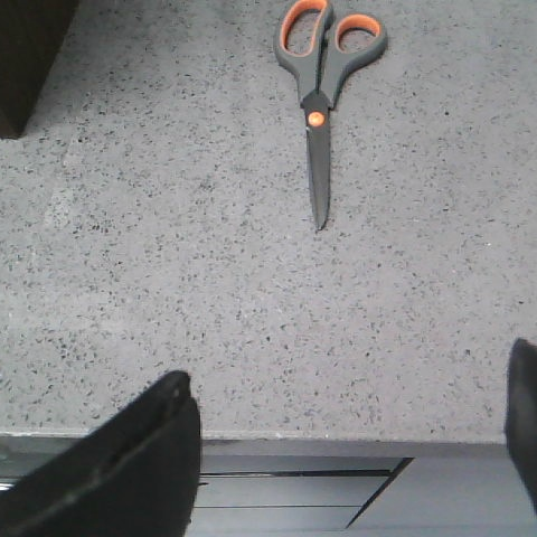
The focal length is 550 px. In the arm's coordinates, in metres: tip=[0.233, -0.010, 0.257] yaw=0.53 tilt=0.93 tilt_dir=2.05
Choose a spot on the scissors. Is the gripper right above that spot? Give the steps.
Scissors: pixel (320, 83)
Spot straight below the gripper: (338, 513)
Error right in the image: about -0.011 m
Error up in the image: about 0.262 m
Image right, in the arm's axes = (cos(yaw), sin(yaw)) = (cos(0.53), sin(0.53)) = (0.863, 0.506)
Image up, in the arm's axes = (-sin(yaw), cos(yaw)) = (-0.506, 0.863)
Move = error right * image right + error up * image up = -0.011 * (0.863, 0.506) + 0.262 * (-0.506, 0.863) = (-0.142, 0.221) m
Goal = tip + move = (0.233, -0.010) + (-0.142, 0.221) = (0.091, 0.211) m
Length of the move = sqrt((-0.142)^2 + 0.221^2) = 0.263 m
Lined up (within 0.02 m)? 0.263 >= 0.02, so no
